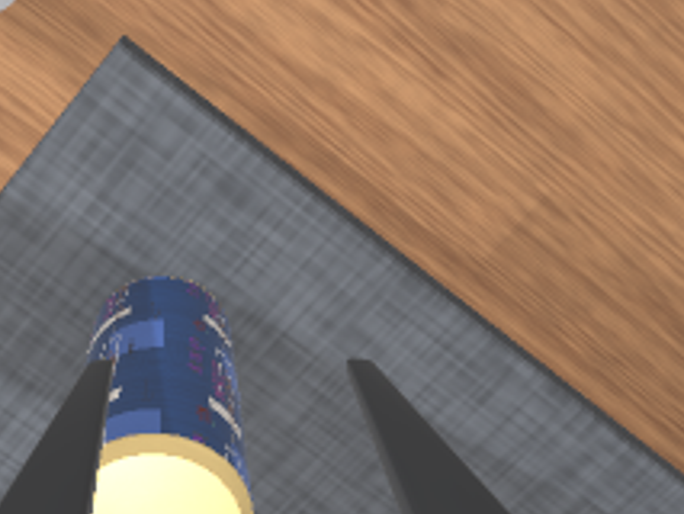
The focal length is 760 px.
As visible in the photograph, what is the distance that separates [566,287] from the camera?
3.770 feet

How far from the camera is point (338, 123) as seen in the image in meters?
0.986

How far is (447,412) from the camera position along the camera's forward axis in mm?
415

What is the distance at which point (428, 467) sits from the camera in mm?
135

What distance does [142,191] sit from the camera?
0.336 metres

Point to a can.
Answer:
[168, 444]

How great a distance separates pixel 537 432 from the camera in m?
0.429

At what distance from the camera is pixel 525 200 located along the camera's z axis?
42.62 inches
